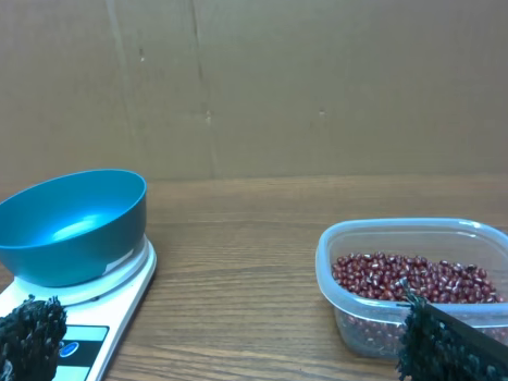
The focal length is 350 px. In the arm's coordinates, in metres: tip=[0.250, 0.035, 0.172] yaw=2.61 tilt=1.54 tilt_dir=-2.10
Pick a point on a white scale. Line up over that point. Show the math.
White scale: pixel (101, 300)
Spot straight below the gripper: below the picture
Gap right in the picture ≈ -0.150 m
Gap up in the picture ≈ 0.190 m
Picture right, in the arm's axes = (cos(yaw), sin(yaw)) = (cos(2.61), sin(2.61)) = (-0.862, 0.507)
Picture up, in the arm's axes = (-sin(yaw), cos(yaw)) = (-0.507, -0.862)
Move = gap right × picture right + gap up × picture up = -0.150 × (-0.862, 0.507) + 0.190 × (-0.507, -0.862) = (0.033, -0.240) m
Target = tip + move = (0.250, 0.035) + (0.033, -0.240) = (0.283, -0.205) m
Length of the move = √(0.033² + (-0.240)²) = 0.242 m
Already lined up (within 0.02 m)? 0.242 ≥ 0.02, so no
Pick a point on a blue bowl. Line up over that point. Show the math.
Blue bowl: pixel (67, 225)
Spot straight below the gripper: below the picture
Gap right in the picture ≈ -0.226 m
Gap up in the picture ≈ 0.301 m
Picture right, in the arm's axes = (cos(yaw), sin(yaw)) = (cos(2.61), sin(2.61)) = (-0.862, 0.507)
Picture up, in the arm's axes = (-sin(yaw), cos(yaw)) = (-0.507, -0.862)
Move = gap right × picture right + gap up × picture up = -0.226 × (-0.862, 0.507) + 0.301 × (-0.507, -0.862) = (0.042, -0.374) m
Target = tip + move = (0.250, 0.035) + (0.042, -0.374) = (0.292, -0.339) m
Length of the move = √(0.042² + (-0.374)²) = 0.376 m
Already lined up (within 0.02 m)? 0.376 ≥ 0.02, so no
